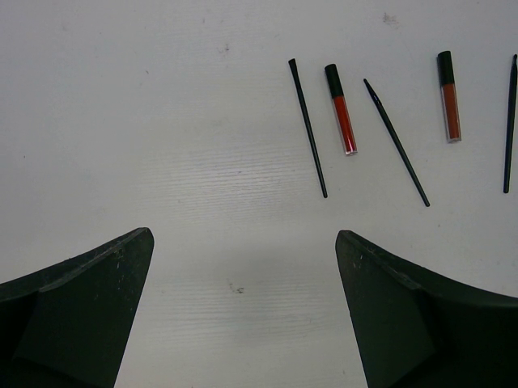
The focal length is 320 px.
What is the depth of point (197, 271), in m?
0.345
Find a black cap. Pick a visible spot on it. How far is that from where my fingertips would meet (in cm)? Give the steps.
Where the fingertips would meet: pixel (243, 235), depth ≈ 14.9 cm
Black cap: pixel (332, 73), depth ≈ 34.9 cm
Ahead = object depth - fingertip depth = 34.9 - 14.9 = 20.0 cm
Right of the fingertips ≈ 9.0 cm
Down from the fingertips ≈ -15.7 cm
Total distance = √(ahead² + right² + down²) = √(20.0² + 9.0² + (-15.7)²) = 27.0 cm
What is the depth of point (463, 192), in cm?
35.0
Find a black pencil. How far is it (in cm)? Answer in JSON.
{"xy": [511, 107], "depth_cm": 35.5}
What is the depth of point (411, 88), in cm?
35.9
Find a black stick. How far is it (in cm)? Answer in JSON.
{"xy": [385, 119], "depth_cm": 35.4}
